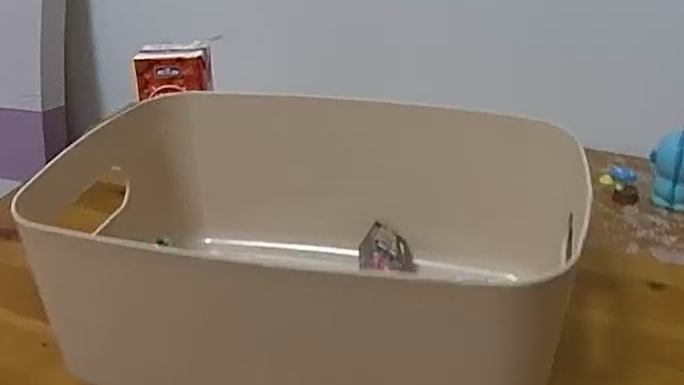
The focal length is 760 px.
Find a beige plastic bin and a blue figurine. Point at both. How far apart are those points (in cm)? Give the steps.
Beige plastic bin: at (256, 319), depth ≈ 32.5 cm
Blue figurine: at (681, 156), depth ≈ 59.8 cm
Difference in the image plane ≈ 30.7 cm
Depth difference = 59.8 − 32.5 = 27.3 cm
Straight-line distance = √(difference in the image plane² + depth difference²) = √(30.7² + 27.3²) = 41.1 cm
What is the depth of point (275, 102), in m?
0.491
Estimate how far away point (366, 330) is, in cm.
31.7
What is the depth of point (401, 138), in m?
0.487
